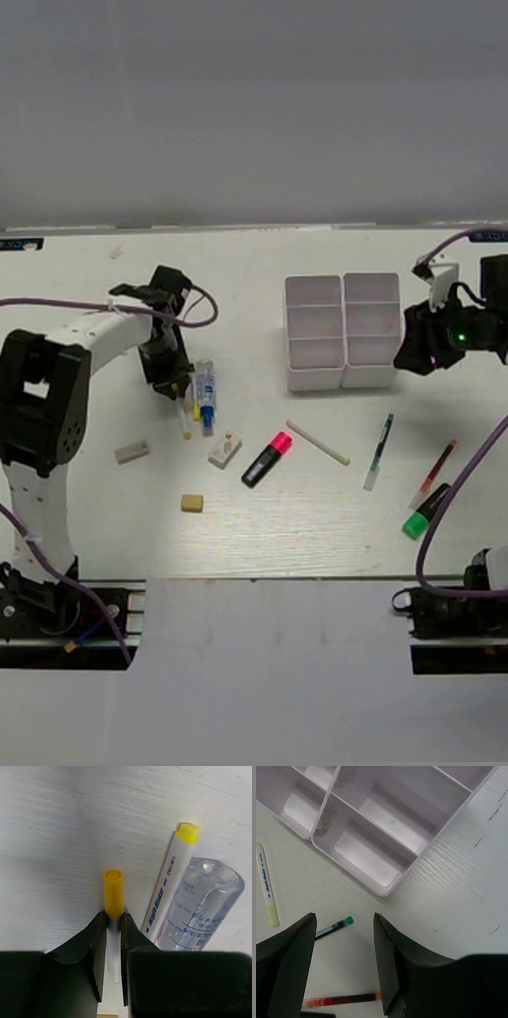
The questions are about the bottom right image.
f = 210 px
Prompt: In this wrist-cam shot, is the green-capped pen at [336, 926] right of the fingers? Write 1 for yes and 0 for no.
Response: 0

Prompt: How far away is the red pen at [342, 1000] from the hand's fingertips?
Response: 7.3 inches from the fingertips.

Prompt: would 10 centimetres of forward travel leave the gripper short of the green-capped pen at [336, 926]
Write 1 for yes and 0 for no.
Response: 0

